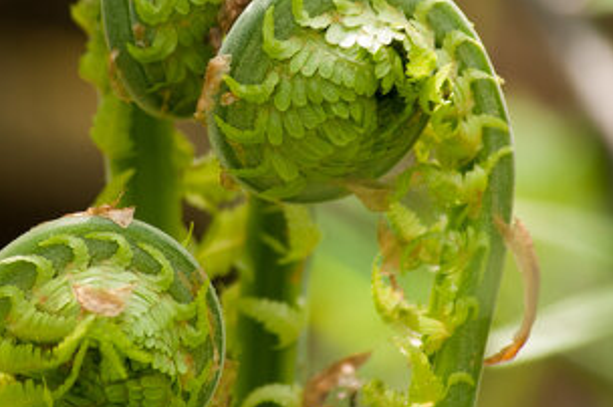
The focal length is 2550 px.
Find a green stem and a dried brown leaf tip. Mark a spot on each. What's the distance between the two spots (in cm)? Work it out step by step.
Green stem: pixel (136, 162), depth ≈ 34.6 cm
Dried brown leaf tip: pixel (529, 287), depth ≈ 32.8 cm
Gap in the image plane ≈ 5.4 cm
Depth gap = 34.6 - 32.8 = 1.8 cm
Distance = √(gap in the image plane² + depth gap²) = √(5.4² + 1.8²) = 5.7 cm
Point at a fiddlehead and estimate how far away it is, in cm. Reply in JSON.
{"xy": [91, 383], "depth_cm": 30.7}
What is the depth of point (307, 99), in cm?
31.0
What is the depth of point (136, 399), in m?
0.31
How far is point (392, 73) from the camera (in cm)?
31.2
